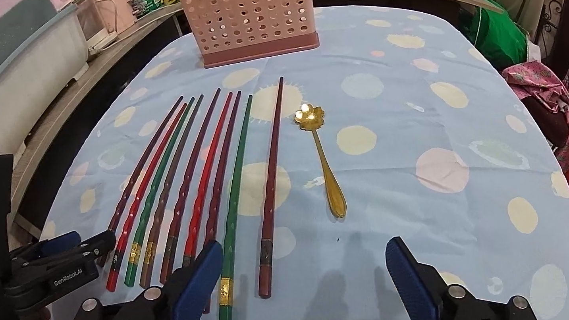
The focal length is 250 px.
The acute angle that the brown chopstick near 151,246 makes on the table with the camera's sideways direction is 70 deg.
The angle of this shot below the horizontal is 49 deg.
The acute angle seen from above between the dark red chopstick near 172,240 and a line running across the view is 71 deg.
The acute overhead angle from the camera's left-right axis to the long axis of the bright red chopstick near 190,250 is 87 deg.
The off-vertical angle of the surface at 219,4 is 1 deg.
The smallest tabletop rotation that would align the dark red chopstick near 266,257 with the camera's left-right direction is 85 deg.
